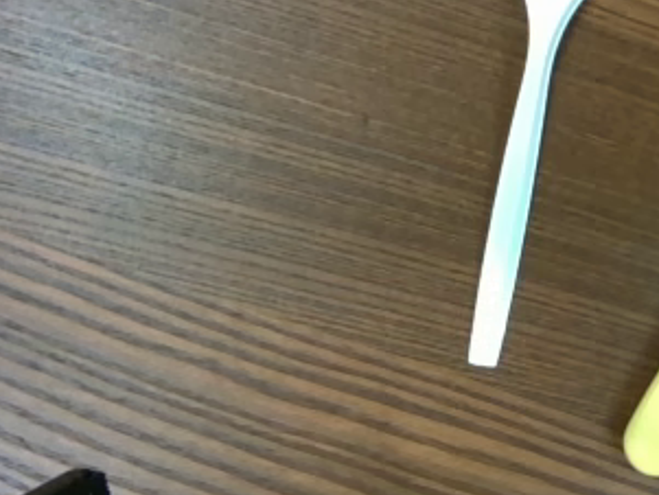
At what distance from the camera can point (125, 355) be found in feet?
0.722

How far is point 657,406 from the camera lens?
206mm

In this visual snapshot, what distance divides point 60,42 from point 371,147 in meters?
0.094

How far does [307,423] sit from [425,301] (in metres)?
0.051

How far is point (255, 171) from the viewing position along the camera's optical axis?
0.218 meters

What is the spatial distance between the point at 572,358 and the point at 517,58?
0.311 feet

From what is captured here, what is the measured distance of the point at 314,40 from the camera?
216mm

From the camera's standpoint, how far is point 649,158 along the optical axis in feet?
0.691

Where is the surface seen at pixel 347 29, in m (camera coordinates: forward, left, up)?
(0.216, -0.006, 0.065)

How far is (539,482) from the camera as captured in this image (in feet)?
0.700

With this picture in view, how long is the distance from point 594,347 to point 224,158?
0.414ft

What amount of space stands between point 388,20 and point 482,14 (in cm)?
2.9

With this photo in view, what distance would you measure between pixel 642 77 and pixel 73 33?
0.560ft

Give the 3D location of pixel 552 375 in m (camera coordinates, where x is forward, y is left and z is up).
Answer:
(0.213, -0.069, -0.040)

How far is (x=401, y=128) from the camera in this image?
215mm

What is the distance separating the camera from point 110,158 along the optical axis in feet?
0.722

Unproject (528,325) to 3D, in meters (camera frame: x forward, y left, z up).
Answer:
(0.213, -0.062, -0.024)

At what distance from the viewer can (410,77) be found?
0.215 metres
